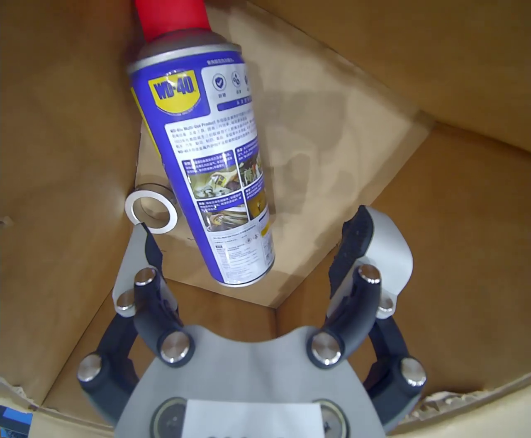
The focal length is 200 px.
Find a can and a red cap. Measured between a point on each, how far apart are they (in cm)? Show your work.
Can: at (191, 88), depth ≈ 9.0 cm
Red cap: at (161, 17), depth ≈ 8.5 cm
Difference across the image ≈ 3.5 cm
Depth difference = 9.0 − 8.5 = 0.5 cm
Straight-line distance = √(difference across the image² + depth difference²) = √(3.5² + 0.5²) = 3.5 cm
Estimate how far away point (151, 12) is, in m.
0.085
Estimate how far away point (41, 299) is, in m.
0.109
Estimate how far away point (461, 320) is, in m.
0.102
